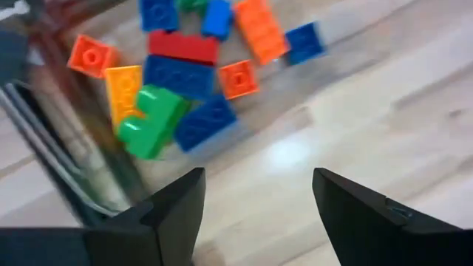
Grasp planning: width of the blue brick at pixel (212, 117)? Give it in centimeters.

Around 3.1 cm, I'd say.

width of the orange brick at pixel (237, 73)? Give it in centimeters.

Maybe 3.4 cm.

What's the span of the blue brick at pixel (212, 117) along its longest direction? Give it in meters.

Estimated 0.065 m.

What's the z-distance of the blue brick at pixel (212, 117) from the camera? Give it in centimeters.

It's 24.2 cm away.

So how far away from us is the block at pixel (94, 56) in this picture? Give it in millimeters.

Roughly 229 mm from the viewpoint.

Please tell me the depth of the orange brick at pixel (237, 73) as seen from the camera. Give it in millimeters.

About 242 mm from the camera.

